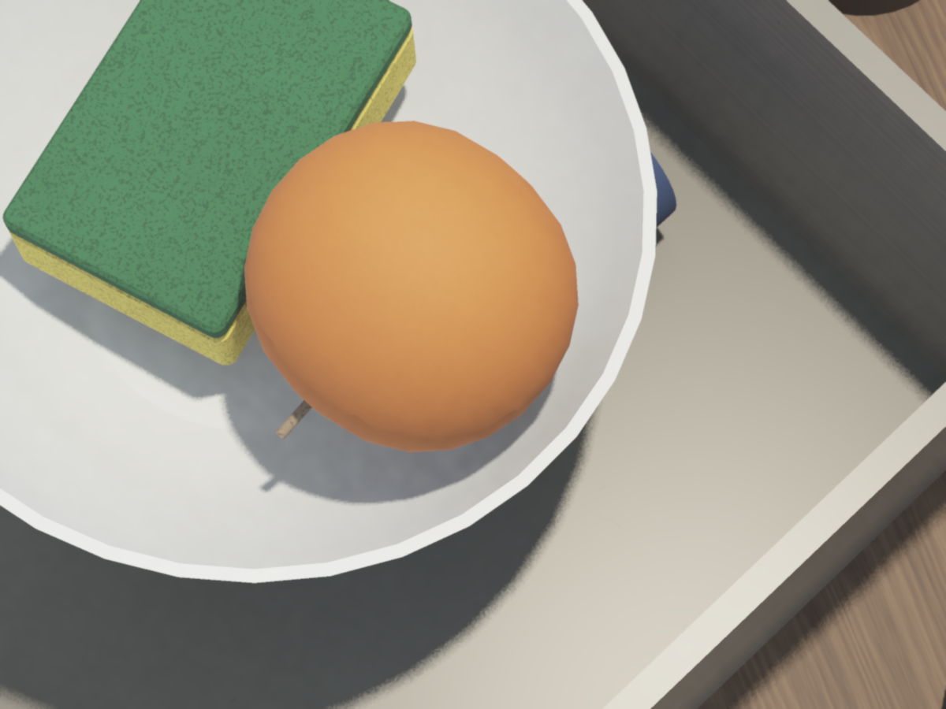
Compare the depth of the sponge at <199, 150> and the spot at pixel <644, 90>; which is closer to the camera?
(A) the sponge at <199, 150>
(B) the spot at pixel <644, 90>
(A) the sponge at <199, 150>
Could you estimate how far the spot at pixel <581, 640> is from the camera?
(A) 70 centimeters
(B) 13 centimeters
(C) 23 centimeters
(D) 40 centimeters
(A) 70 centimeters
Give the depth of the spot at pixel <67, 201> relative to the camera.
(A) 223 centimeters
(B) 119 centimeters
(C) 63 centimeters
(C) 63 centimeters
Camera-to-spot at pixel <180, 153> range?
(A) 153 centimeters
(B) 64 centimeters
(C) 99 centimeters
(B) 64 centimeters
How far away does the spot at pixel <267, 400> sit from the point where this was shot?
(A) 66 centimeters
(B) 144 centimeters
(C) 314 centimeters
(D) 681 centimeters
(A) 66 centimeters
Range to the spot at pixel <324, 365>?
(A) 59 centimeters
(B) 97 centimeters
(A) 59 centimeters
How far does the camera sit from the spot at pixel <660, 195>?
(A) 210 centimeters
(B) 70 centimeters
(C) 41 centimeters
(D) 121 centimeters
(B) 70 centimeters
